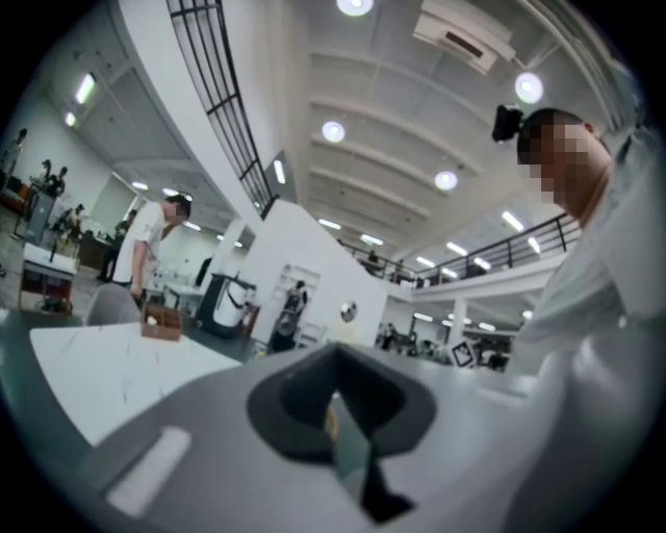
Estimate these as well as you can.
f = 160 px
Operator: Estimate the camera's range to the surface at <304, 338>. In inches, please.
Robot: 135.3 inches from the camera.
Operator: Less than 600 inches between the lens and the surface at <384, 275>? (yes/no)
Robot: yes
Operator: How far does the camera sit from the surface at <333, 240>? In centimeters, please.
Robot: The camera is 419.7 centimeters from the surface at <333, 240>.
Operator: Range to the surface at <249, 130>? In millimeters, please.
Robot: Maybe 2203 millimeters.
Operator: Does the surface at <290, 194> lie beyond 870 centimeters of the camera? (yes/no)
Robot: no
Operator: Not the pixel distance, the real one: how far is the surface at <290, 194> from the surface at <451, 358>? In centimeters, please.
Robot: I get 693.8 centimeters.
